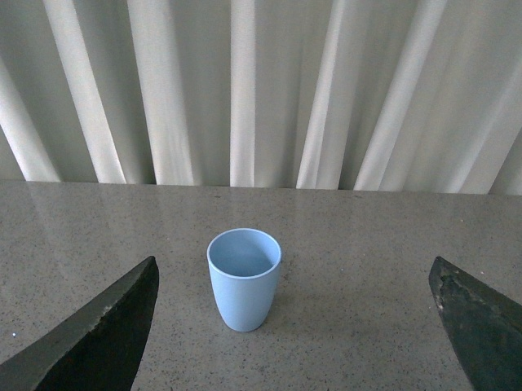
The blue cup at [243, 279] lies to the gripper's left.
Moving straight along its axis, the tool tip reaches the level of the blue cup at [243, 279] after 6 inches.
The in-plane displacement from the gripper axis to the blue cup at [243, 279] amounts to 1 inch left and 6 inches down.
